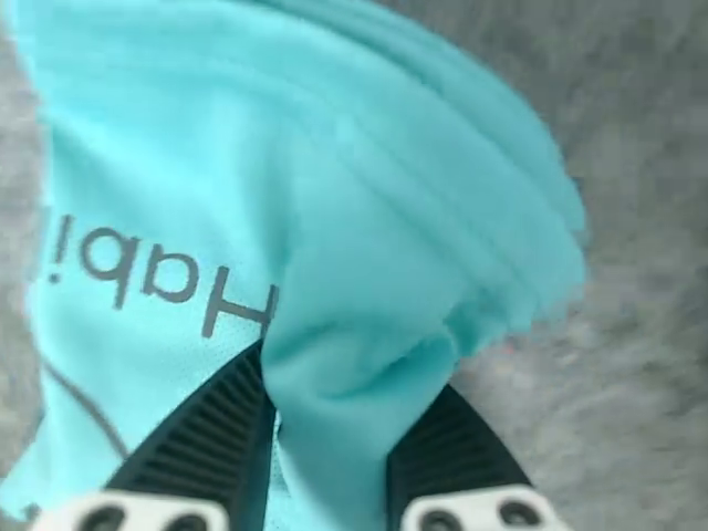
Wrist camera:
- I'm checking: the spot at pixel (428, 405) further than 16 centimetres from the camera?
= No.
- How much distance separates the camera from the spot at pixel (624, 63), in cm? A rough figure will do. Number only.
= 13
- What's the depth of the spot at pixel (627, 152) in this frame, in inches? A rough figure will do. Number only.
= 5
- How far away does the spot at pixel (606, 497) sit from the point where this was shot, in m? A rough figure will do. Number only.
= 0.15
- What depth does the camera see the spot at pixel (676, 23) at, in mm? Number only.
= 122
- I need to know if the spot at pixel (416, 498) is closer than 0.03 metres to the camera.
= No.
